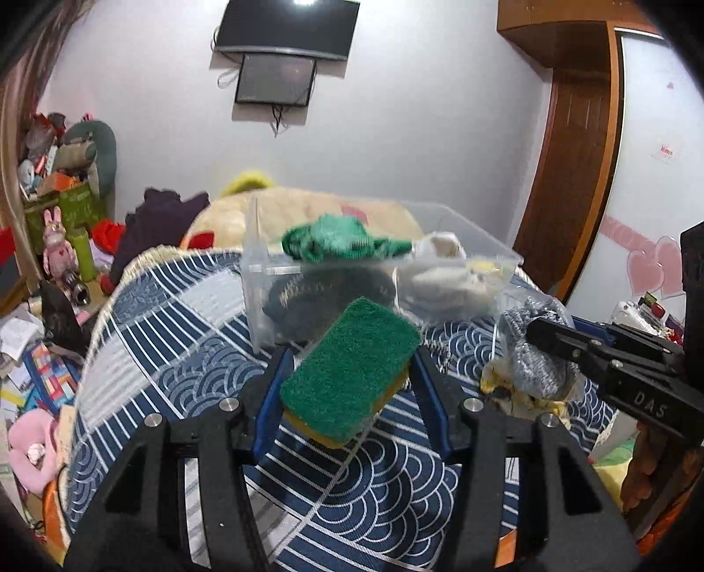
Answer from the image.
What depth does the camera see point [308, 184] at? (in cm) 147.8 centimetres
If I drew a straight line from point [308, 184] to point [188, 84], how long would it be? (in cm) 95.6 centimetres
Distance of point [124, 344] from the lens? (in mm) 167 millimetres
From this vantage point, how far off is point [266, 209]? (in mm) 691 millimetres
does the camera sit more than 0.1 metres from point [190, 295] Yes
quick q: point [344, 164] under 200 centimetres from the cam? Yes
